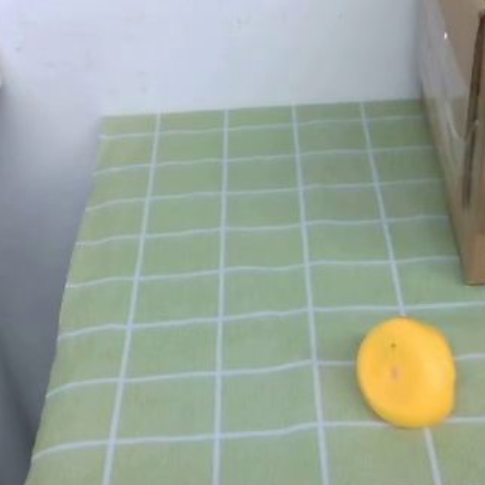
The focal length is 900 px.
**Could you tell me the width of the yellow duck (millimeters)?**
48 millimeters

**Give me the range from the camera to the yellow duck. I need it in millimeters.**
417 millimeters

